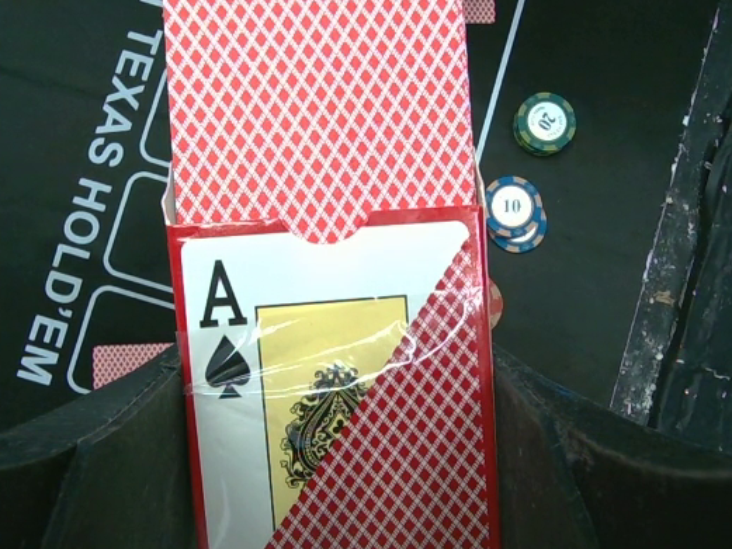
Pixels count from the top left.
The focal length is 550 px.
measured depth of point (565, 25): 38 cm
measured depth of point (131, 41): 37 cm
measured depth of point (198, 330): 11 cm
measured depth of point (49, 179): 36 cm
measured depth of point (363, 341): 11 cm
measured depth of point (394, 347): 11 cm
